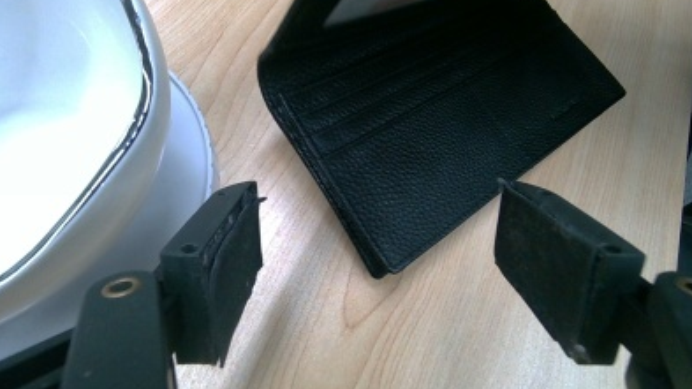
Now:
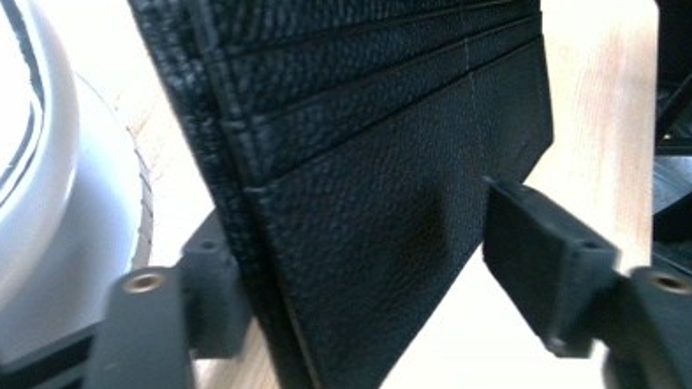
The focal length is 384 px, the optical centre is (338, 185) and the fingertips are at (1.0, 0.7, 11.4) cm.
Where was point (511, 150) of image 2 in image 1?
[542, 116]
